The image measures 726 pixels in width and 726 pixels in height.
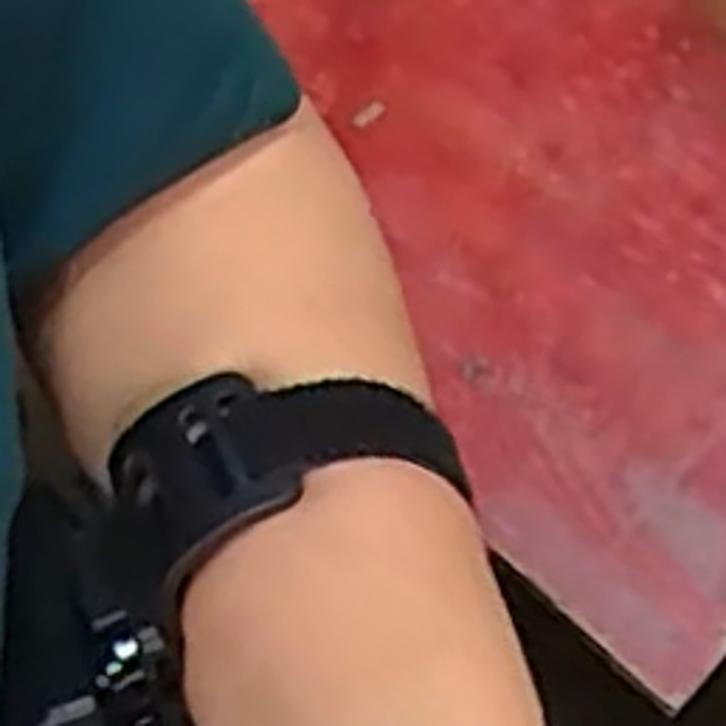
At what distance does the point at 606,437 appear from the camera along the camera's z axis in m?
0.755

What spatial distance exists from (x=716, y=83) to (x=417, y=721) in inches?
25.22

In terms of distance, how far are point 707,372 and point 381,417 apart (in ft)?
1.579

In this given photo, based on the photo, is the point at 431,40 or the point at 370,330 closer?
the point at 370,330

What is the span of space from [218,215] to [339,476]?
2.59 inches

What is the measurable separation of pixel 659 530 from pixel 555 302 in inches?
5.02

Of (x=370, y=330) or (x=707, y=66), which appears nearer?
(x=370, y=330)

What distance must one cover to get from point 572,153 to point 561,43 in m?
0.071

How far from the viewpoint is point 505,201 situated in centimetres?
82.0

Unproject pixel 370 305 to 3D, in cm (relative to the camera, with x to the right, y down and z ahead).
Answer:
(0.2, -1.2, 33.7)

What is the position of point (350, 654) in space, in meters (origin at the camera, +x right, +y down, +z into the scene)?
(-0.002, 0.050, 0.280)

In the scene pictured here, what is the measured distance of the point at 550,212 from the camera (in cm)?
81.6

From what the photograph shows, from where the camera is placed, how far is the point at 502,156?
0.834 m

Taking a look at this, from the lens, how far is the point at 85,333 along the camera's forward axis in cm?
33.1

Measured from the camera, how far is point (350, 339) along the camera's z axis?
0.331 m

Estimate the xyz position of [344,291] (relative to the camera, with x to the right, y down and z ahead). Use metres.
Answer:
(-0.004, -0.015, 0.335)

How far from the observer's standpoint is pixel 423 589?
285mm

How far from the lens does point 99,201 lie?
329mm

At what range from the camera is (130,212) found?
1.083 ft

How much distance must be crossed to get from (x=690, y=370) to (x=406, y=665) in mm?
520
